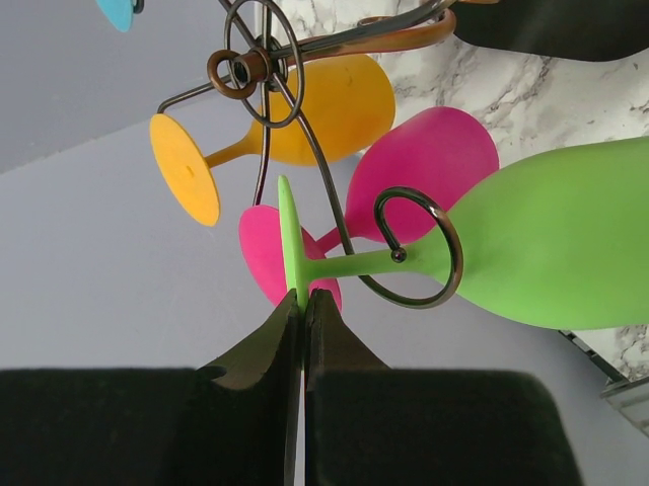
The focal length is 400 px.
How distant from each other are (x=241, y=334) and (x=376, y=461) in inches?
17.58

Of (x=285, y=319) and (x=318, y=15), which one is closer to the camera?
(x=285, y=319)

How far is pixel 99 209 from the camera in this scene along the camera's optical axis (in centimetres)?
51.9

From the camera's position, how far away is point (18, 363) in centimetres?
39.3

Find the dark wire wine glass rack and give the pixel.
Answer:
[254,69]

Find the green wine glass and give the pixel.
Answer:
[548, 238]

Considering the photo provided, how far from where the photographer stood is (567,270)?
14.0 centimetres

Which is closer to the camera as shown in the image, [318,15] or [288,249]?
[288,249]

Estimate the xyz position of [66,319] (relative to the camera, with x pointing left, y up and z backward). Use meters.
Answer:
(0.284, -0.077, -0.427)

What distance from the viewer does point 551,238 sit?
0.459 feet

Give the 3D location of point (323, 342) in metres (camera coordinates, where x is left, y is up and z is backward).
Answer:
(0.001, -0.022, -0.092)

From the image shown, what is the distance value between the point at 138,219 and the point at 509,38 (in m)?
0.47

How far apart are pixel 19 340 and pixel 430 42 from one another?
469 millimetres

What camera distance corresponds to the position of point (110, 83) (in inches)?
21.89

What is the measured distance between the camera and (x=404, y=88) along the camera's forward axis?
505 millimetres

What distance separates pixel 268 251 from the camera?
208 mm

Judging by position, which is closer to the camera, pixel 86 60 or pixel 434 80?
pixel 434 80

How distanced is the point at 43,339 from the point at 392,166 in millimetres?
401

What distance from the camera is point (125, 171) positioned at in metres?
0.56
